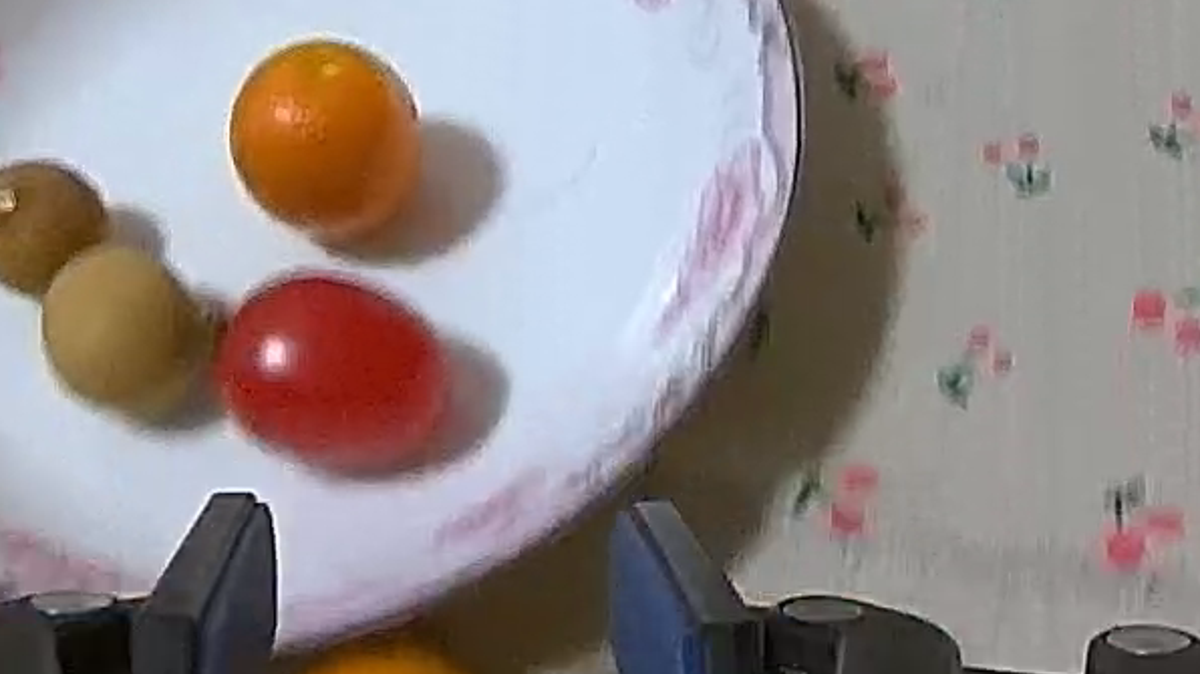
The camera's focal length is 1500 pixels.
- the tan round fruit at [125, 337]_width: 3 centimeters
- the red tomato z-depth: 23 centimeters
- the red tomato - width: 4 centimeters
